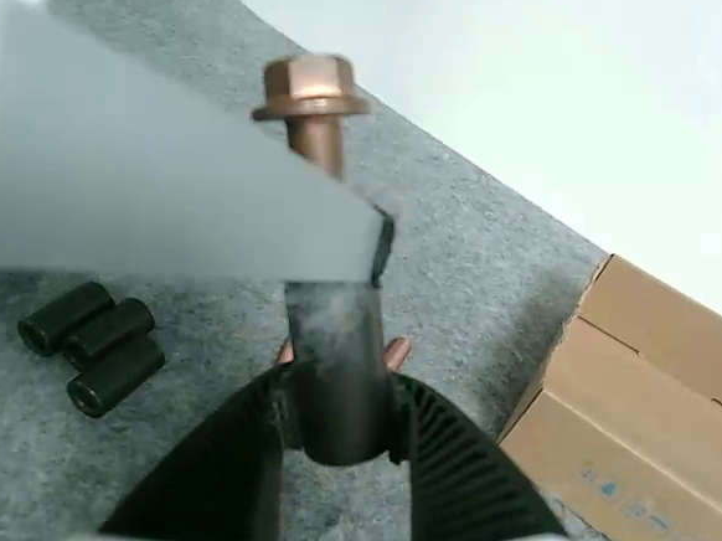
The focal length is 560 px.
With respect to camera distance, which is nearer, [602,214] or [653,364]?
[653,364]

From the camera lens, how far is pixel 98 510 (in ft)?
0.64

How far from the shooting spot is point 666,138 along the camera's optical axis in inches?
15.95

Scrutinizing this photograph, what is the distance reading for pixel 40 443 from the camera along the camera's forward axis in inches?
8.07

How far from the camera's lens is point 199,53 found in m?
0.49

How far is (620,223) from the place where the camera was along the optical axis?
44.5 cm

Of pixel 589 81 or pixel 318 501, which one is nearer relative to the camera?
pixel 318 501

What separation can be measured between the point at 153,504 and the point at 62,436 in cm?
15.3

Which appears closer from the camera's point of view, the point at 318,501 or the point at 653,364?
the point at 318,501

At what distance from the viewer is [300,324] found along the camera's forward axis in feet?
0.36

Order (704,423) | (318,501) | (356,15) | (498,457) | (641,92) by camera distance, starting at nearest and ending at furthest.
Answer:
1. (498,457)
2. (318,501)
3. (704,423)
4. (641,92)
5. (356,15)

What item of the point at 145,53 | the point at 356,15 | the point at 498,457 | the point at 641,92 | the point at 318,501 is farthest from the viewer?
the point at 356,15

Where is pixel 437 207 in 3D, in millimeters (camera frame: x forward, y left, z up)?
(424, -58, 48)

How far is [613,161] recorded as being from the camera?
43.3cm

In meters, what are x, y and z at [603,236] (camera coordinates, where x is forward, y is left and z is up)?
(0.456, -0.200, 0.028)

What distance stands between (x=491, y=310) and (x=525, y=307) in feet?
0.10

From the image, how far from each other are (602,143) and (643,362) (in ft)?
0.58

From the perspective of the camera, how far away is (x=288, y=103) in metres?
0.09

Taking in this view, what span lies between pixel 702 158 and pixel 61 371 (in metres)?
0.42

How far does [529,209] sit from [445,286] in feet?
0.54

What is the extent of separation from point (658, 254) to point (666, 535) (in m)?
0.26

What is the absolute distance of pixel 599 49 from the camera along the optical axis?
413 millimetres

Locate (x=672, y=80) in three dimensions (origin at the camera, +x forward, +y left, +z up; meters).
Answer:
(0.391, -0.220, 0.135)
